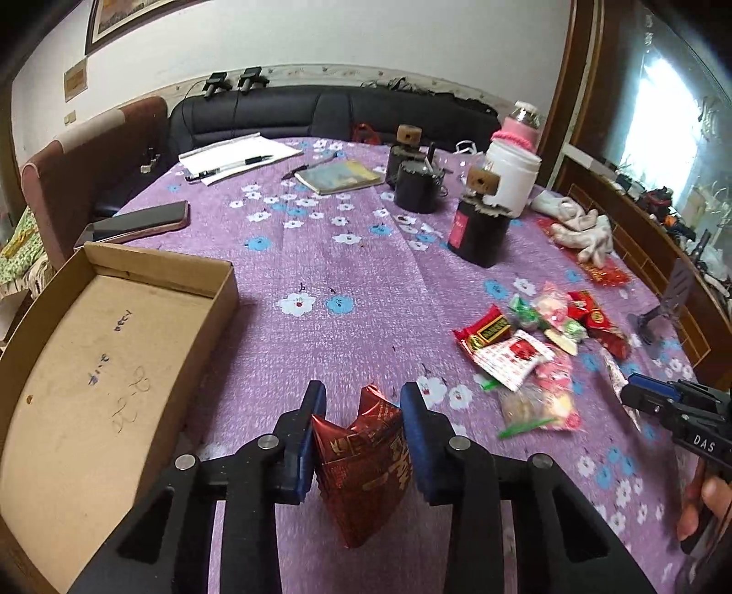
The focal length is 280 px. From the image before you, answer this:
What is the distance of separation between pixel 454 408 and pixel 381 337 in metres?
0.070

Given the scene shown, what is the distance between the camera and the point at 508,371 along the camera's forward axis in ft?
0.523

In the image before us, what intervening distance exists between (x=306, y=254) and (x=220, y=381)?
13.6 centimetres

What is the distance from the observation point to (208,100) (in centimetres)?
94.2

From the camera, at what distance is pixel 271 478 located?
0.212 feet

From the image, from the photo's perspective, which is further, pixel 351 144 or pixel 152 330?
pixel 351 144

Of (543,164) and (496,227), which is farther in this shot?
(543,164)

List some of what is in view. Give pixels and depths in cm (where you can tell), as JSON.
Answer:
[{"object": "open cardboard box", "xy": [91, 366]}, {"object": "dark red foil snack packet", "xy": [361, 462], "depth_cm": 8.9}, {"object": "notebook", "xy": [338, 176], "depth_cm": 36.8}, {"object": "white tub", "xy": [510, 176], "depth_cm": 32.2}, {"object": "phone", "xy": [142, 222], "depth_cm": 24.7}]

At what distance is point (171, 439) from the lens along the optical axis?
0.379ft

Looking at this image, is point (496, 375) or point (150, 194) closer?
point (496, 375)

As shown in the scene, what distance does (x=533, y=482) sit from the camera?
5.5cm

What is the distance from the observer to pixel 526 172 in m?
0.310

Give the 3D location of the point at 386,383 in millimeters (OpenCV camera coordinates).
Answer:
(16, 43, 173)

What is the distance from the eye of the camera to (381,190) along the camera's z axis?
1.200 feet

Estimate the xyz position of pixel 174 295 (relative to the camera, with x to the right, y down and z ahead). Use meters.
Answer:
(-0.155, -0.016, 0.194)

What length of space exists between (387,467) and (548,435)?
13.9 cm

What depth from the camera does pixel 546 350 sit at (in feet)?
0.634

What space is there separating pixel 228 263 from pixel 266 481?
0.154 metres
